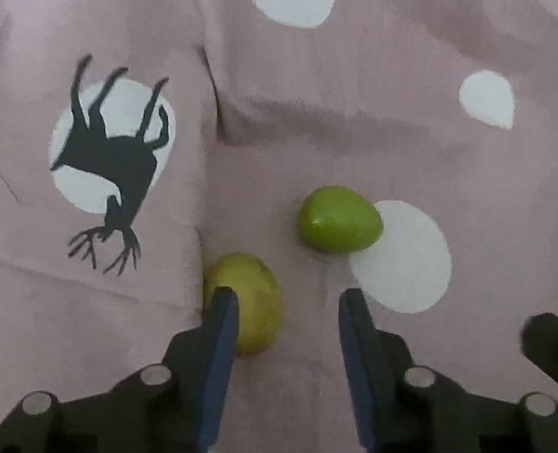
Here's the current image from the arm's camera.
viewer distance to point (263, 335): 16cm
point (460, 421) depth (from camera): 6cm
point (74, 299) depth value: 16cm
point (369, 174) depth from viewpoint: 24cm
